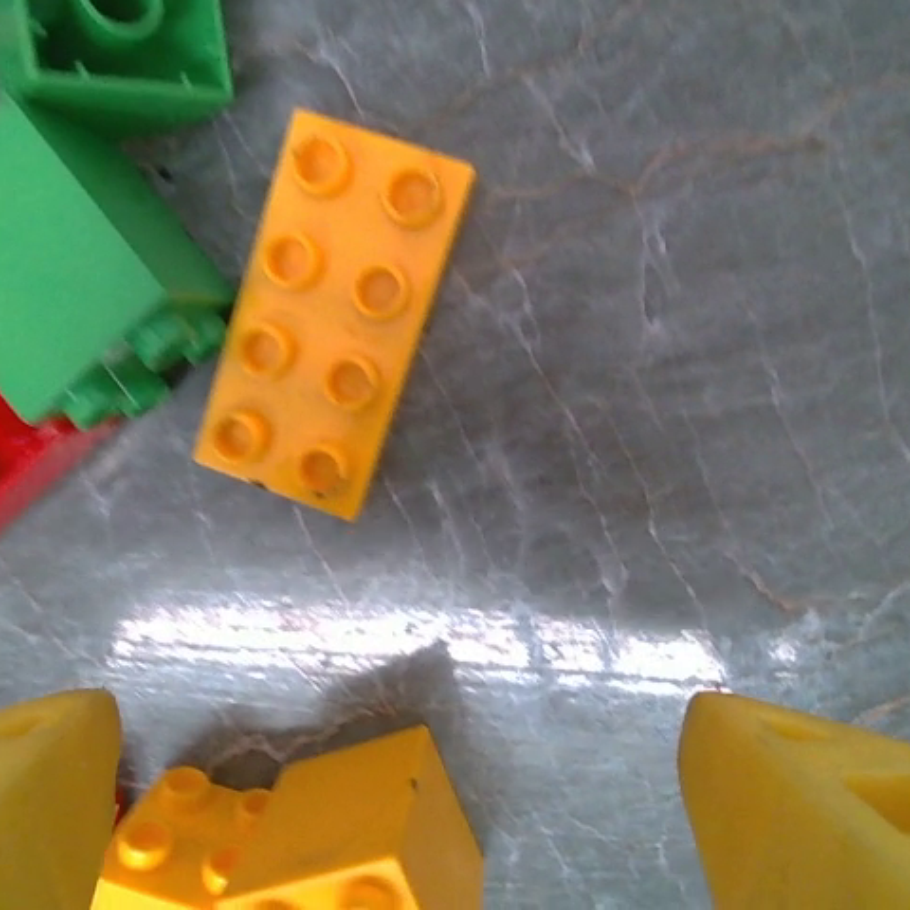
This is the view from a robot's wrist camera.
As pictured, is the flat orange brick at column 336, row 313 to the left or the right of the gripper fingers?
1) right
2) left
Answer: 2) left
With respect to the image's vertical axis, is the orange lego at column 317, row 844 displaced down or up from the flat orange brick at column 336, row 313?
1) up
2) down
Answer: 2) down
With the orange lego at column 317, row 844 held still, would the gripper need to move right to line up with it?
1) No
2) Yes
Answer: 1) No
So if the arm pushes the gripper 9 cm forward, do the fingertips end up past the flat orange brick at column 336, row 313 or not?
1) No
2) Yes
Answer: 2) Yes
